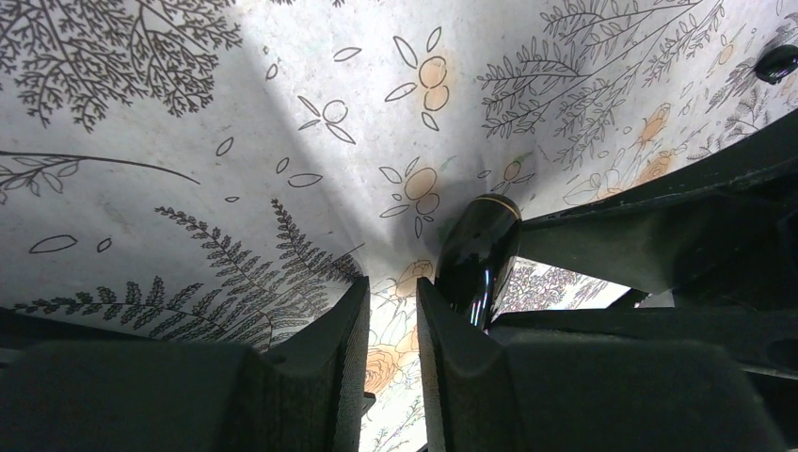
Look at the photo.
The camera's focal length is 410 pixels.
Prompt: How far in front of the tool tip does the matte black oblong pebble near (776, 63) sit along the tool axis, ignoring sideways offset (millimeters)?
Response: 122 millimeters

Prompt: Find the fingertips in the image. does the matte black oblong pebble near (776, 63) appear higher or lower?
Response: Higher

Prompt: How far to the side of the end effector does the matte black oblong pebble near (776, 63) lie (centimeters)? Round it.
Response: Right 20 centimeters

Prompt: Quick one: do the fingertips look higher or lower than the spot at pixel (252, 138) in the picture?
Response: Lower

